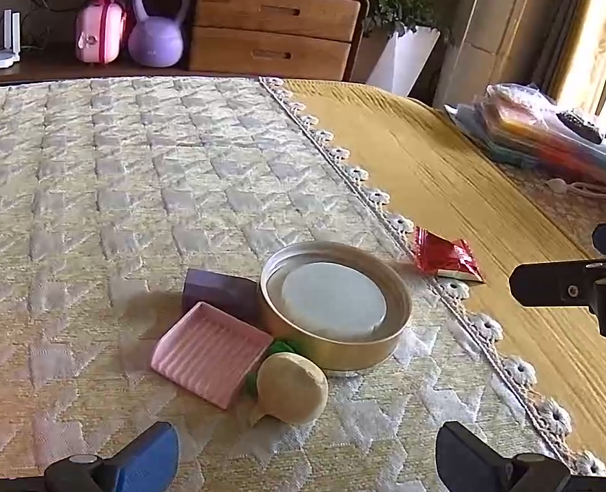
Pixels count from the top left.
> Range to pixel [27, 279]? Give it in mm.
250 millimetres
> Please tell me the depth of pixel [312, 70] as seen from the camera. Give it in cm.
160.2 centimetres
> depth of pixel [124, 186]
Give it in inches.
13.4 inches
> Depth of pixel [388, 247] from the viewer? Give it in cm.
33.6 centimetres
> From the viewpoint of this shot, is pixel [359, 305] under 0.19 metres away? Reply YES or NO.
NO
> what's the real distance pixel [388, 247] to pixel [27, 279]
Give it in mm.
222 millimetres
